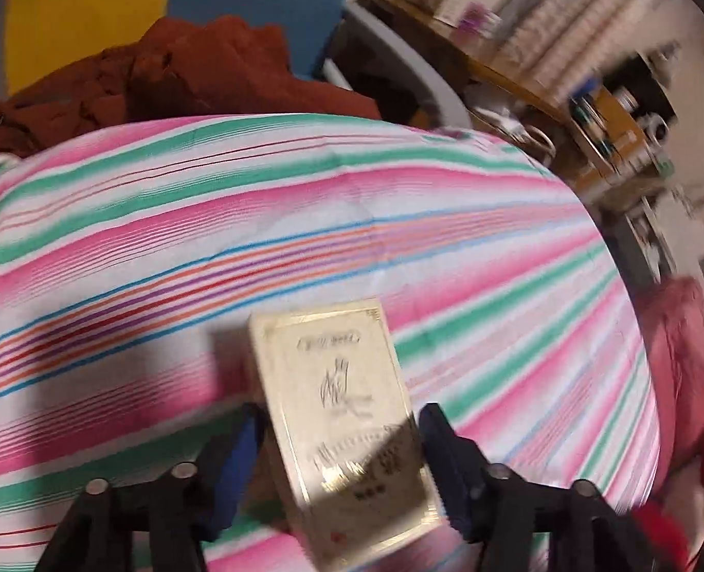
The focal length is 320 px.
the point at (208,233) z distance from camera (millimetres)	148
the point at (446,109) vs the point at (332,556) closest	point at (332,556)
farther target (the point at (213,413), the point at (352,552))	point at (213,413)
direct distance the point at (352,552)–the point at (270,423) (millimetres)	53
distance from camera to the point at (270,423) (millimetres)	91
